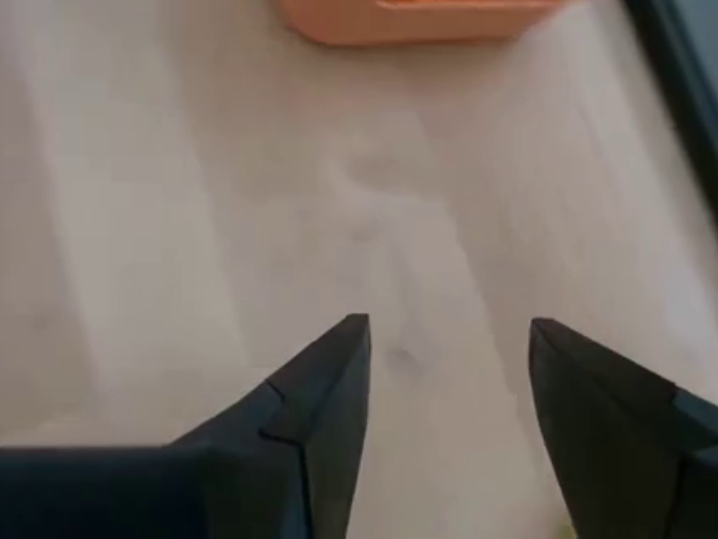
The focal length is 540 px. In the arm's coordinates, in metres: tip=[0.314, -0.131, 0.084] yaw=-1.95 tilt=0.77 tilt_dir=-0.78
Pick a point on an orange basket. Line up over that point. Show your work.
Orange basket: pixel (338, 10)
Going straight down, the gripper lands at: (338, 373)
Gap right in the picture ≈ -0.015 m
Gap up in the picture ≈ 0.125 m
Picture right, in the arm's axes = (cos(yaw), sin(yaw)) = (cos(-1.95), sin(-1.95)) = (-0.370, -0.929)
Picture up, in the arm's axes = (-sin(yaw), cos(yaw)) = (0.929, -0.370)
Move = gap right × picture right + gap up × picture up = -0.015 × (-0.370, -0.929) + 0.125 × (0.929, -0.370) = (0.122, -0.032) m
New position = tip + move = (0.314, -0.131) + (0.122, -0.032) = (0.436, -0.163) m
Distance to move = √(0.122² + (-0.032)²) = 0.126 m
Already lined up (within 0.02 m)? 0.126 ≥ 0.02, so no
